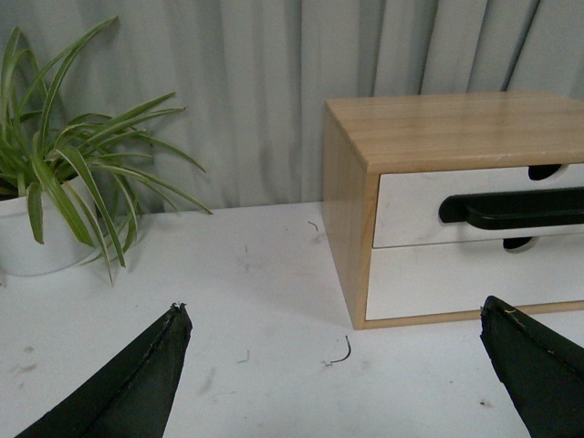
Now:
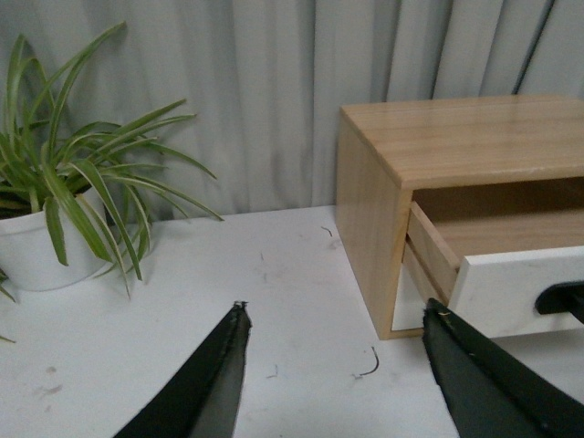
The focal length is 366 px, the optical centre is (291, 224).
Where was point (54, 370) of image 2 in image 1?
[31, 350]
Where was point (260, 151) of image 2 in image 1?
[249, 145]
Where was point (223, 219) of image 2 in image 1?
[212, 213]
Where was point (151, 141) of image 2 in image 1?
[140, 133]
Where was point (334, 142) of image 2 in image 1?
[322, 138]
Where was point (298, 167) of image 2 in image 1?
[287, 162]
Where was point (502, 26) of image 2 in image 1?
[488, 23]
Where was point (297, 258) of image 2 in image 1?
[281, 251]
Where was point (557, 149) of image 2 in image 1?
[531, 139]
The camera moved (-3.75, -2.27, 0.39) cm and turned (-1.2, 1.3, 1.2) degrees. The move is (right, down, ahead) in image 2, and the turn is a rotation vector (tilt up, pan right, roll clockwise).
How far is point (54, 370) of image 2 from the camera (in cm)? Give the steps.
In image 1: (31, 350)
Lens distortion: small
Corrected for the turn = (31, 350) rotated by (1.2, -1.3, -1.2) degrees = (23, 349)
Parallax in x = 23 − 54 = -31 px
Pixels from centre = 23 − 291 = -268 px
Depth = (focal length × move right − pixels from centre × move ahead) ÷ parallax = (366 × (-3.75) − (-268) × 0.39) ÷ (-31) = (-1372.5 − (-104.52)) ÷ (-31) = -1267.98 ÷ (-31) = 40.9 cm
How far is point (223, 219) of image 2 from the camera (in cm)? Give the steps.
In image 1: (212, 213)
Lens distortion: small
Corrected for the turn = (212, 213) rotated by (1.2, -1.3, -1.2) degrees = (203, 207)
Parallax in x = 203 − 223 = -20 px
Pixels from centre = 203 − 291 = -88 px
Depth = (focal length × move right − pixels from centre × move ahead) ÷ parallax = (366 × (-3.75) − (-88) × 0.39) ÷ (-20) = (-1372.5 − (-34.32)) ÷ (-20) = -1338.18 ÷ (-20) = 66.9 cm
